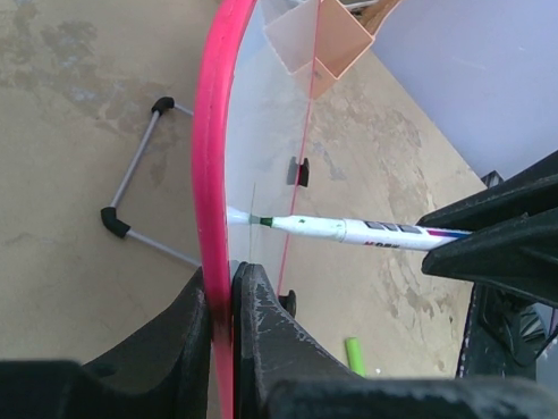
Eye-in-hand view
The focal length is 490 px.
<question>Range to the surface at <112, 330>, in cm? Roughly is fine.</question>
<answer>32 centimeters, roughly.</answer>
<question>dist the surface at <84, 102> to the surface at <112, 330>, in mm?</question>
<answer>Somewhere around 190 millimeters.</answer>
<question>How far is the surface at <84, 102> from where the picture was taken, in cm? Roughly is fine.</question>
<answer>Close to 39 centimeters.</answer>
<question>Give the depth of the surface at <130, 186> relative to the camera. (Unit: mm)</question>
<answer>It's about 384 millimeters away.</answer>
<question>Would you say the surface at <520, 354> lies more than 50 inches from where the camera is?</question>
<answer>no</answer>
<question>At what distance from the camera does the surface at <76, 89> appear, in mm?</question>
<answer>393 millimeters or so.</answer>
